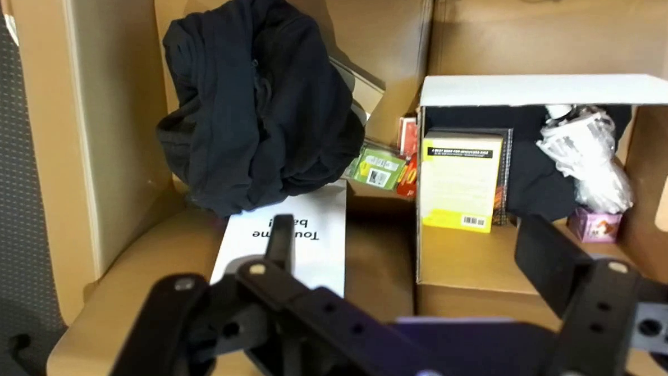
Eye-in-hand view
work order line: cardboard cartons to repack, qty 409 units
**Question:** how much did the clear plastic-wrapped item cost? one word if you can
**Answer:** unknown

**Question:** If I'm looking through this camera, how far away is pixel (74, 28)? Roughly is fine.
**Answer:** 0.63 meters

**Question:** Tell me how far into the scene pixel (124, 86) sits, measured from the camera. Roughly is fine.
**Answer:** 0.75 meters

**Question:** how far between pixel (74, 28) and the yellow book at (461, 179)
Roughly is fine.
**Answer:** 0.70 meters

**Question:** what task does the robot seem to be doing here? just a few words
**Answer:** picking items from a bin

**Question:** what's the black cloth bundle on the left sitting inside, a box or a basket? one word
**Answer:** box

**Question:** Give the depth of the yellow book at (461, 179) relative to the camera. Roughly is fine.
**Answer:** 0.79 meters

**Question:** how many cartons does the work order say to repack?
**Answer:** the work order says to repack 409 units.

